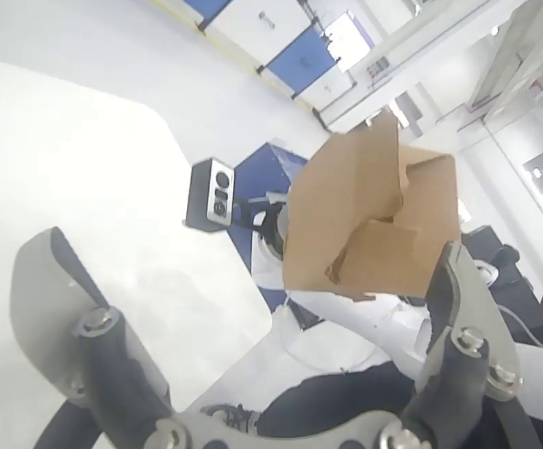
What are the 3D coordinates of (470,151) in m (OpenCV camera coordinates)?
(4.143, -1.519, 6.574)

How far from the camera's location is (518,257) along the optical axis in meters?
2.98

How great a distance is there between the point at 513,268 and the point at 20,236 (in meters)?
3.86

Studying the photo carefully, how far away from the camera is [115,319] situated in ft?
0.25

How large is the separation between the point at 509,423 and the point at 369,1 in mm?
7151

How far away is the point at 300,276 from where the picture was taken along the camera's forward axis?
0.21 metres

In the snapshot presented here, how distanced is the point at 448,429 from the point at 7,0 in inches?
93.93

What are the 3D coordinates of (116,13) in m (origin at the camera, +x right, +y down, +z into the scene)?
(-1.157, -1.572, 2.447)

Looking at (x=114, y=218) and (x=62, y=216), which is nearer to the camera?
(x=62, y=216)

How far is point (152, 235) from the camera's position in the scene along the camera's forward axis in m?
0.58

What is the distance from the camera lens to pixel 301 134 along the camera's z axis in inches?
194.66

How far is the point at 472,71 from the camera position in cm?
641.3

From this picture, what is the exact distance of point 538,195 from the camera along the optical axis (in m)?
5.96

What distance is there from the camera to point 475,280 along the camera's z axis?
103 mm

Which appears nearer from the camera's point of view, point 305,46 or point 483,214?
point 305,46

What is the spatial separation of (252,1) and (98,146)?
3.95 m

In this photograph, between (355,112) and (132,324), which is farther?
(355,112)
